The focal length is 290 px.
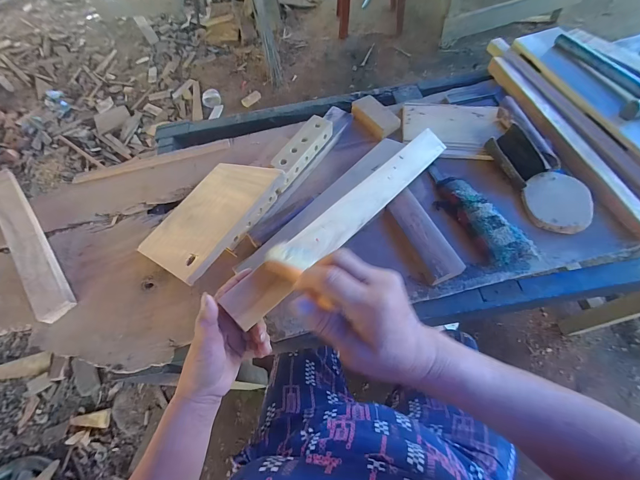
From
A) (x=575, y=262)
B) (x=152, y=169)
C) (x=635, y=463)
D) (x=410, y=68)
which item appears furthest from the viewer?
(x=410, y=68)

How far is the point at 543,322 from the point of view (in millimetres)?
1040

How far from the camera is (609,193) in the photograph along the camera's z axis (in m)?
0.45

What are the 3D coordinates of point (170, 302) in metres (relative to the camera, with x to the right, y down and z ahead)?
(-0.228, 0.096, 0.446)

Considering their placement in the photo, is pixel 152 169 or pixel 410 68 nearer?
pixel 152 169

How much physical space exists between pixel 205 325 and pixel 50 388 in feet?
4.37

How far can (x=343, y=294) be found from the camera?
0.20 m

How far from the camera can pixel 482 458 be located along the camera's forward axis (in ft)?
1.28

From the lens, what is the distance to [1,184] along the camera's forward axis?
1.900ft

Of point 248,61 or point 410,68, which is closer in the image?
point 410,68

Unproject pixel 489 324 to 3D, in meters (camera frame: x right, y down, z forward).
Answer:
(0.606, 0.303, 1.045)

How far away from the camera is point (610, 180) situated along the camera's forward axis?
1.470ft

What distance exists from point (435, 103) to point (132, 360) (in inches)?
28.15

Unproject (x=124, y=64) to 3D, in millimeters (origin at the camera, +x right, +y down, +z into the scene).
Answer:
(-1460, -1311, 2184)

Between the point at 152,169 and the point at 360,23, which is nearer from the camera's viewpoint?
the point at 152,169

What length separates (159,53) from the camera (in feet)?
7.06

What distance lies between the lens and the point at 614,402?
3.017 feet

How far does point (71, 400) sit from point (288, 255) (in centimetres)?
130.7

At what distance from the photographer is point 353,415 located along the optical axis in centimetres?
36.9

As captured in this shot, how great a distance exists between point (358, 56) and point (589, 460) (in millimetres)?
2220

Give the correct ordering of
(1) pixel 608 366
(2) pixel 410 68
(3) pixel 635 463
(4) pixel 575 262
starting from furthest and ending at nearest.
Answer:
(2) pixel 410 68 → (1) pixel 608 366 → (4) pixel 575 262 → (3) pixel 635 463

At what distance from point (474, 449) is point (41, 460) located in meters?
1.40

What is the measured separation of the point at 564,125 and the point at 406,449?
0.57 meters
